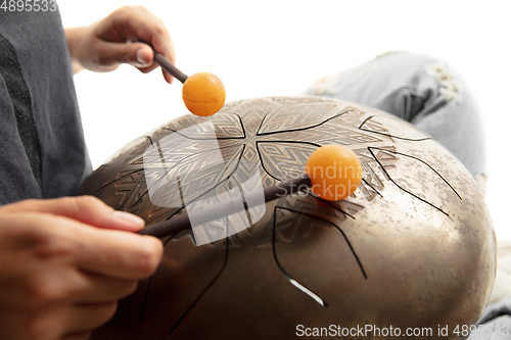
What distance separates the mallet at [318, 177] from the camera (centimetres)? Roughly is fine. 28 cm
